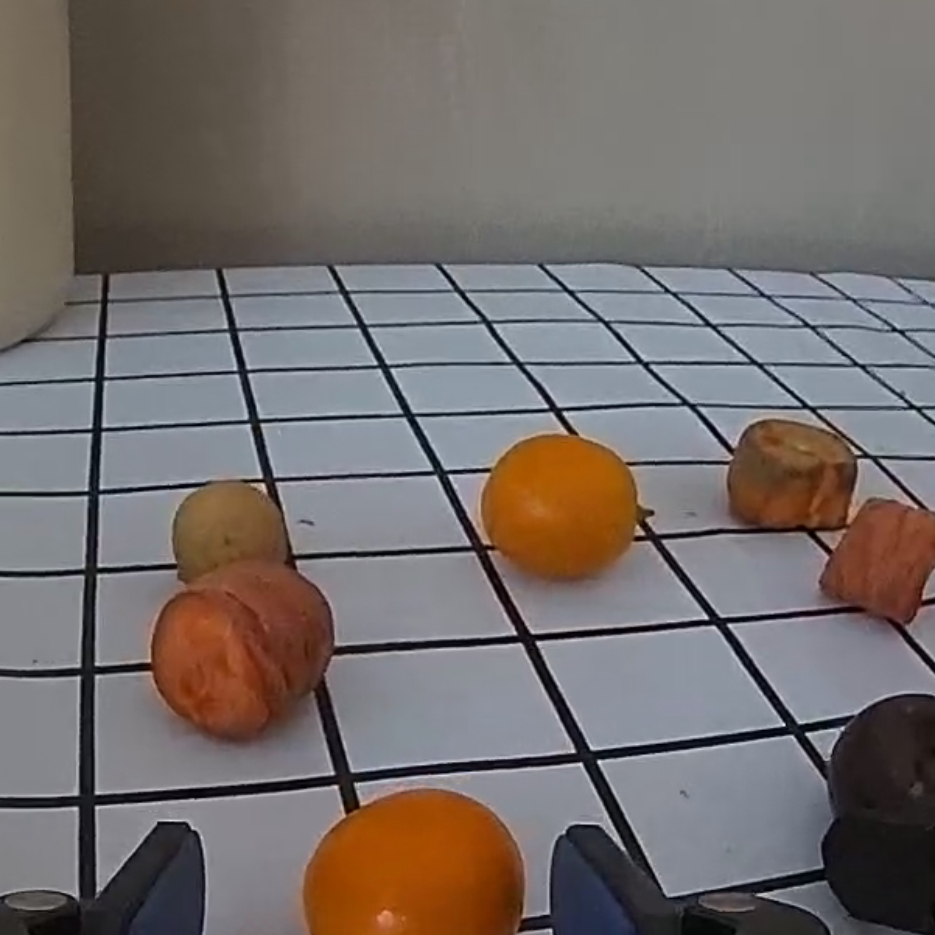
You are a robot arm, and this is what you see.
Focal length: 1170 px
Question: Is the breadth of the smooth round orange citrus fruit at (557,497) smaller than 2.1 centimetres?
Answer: No

